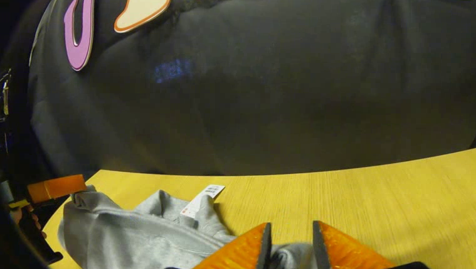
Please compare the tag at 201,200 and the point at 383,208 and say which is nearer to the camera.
The point at 383,208 is the nearer one.

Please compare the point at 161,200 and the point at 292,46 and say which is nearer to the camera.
The point at 292,46 is the nearer one.

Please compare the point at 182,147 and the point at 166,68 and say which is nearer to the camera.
The point at 166,68 is the nearer one.

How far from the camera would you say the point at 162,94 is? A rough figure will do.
Its depth is about 0.35 meters.

